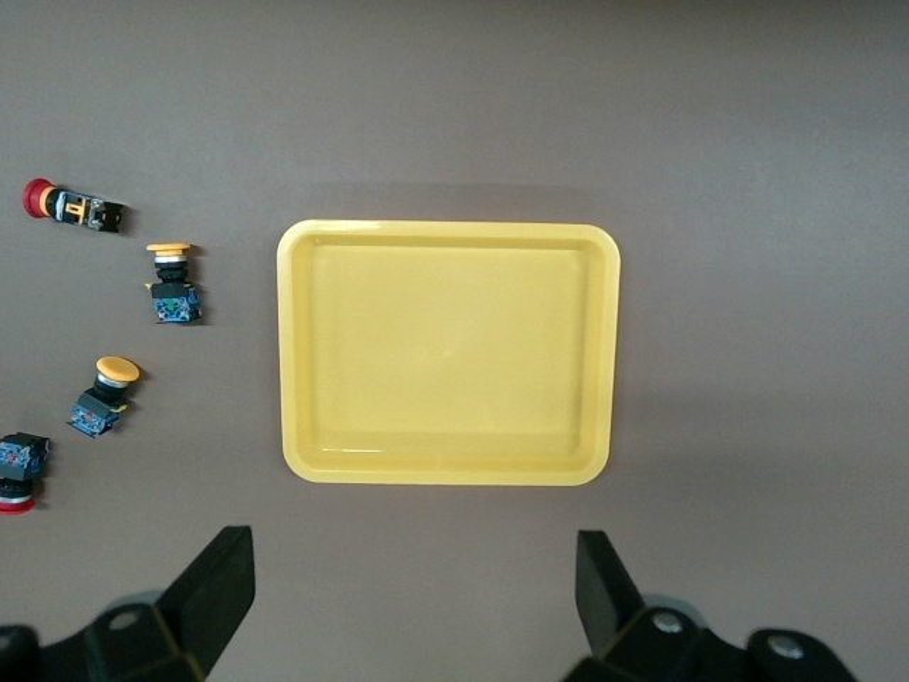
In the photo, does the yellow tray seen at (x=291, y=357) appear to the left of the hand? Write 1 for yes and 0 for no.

1

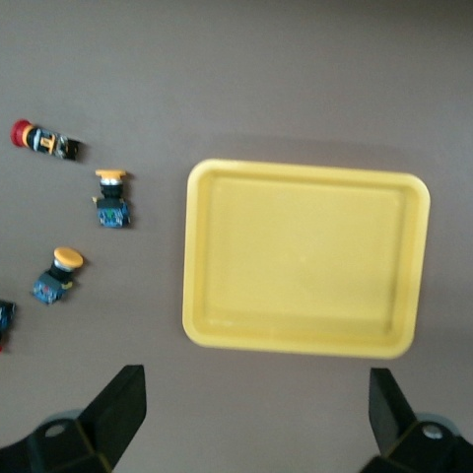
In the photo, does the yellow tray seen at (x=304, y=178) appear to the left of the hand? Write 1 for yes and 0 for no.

0

